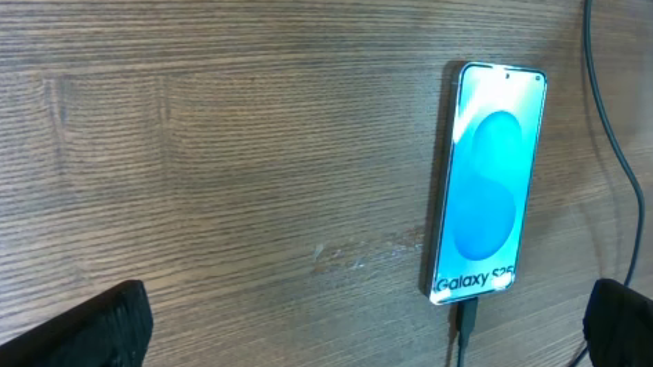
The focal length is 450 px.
The estimated length of the phone is 14.5 centimeters.
